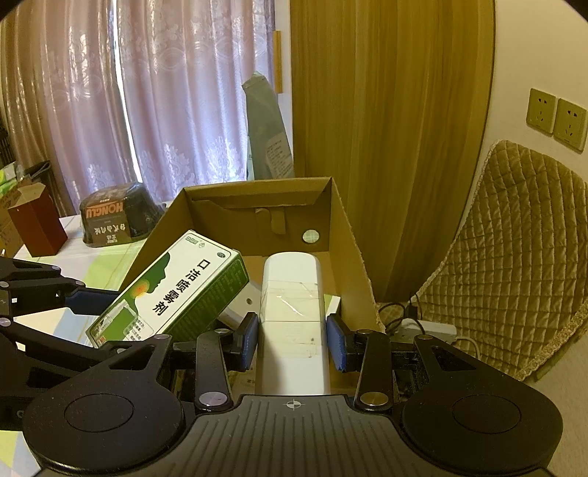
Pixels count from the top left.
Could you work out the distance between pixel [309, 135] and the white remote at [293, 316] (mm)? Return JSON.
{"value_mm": 486}
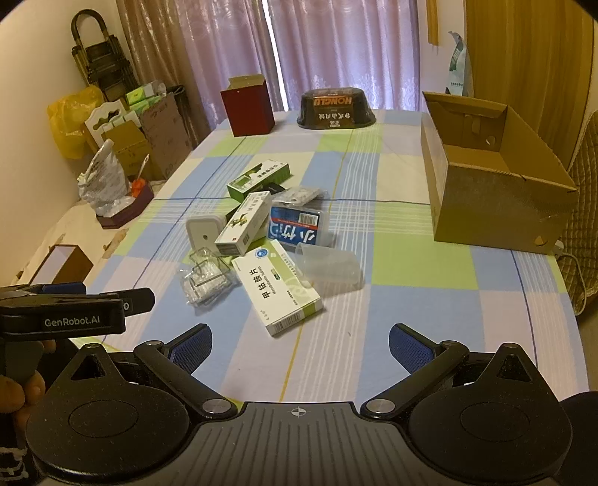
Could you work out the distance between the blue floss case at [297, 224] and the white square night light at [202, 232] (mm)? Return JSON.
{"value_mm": 142}
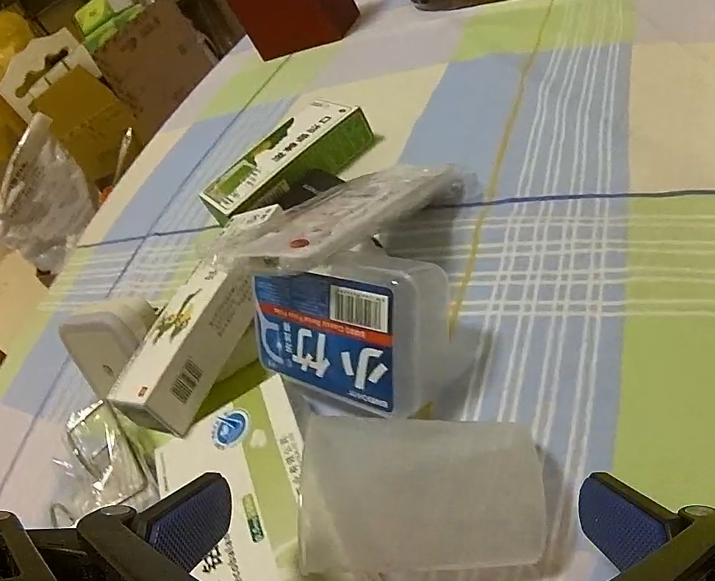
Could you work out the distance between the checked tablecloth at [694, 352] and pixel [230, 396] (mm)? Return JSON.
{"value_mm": 203}
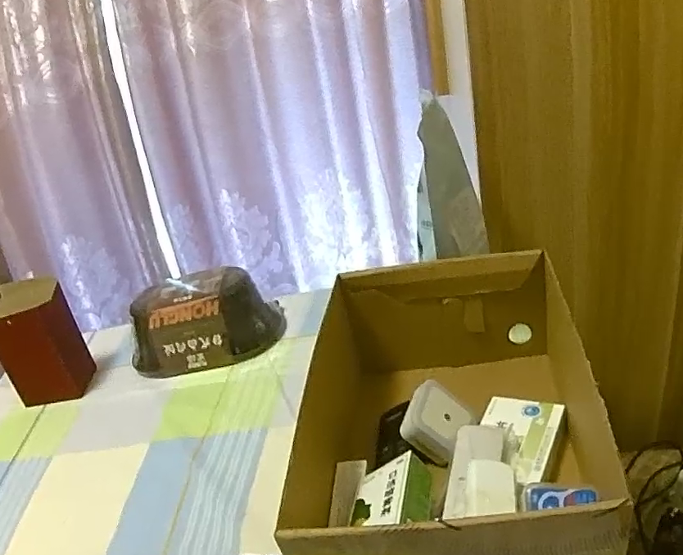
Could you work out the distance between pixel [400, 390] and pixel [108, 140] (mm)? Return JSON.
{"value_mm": 1327}
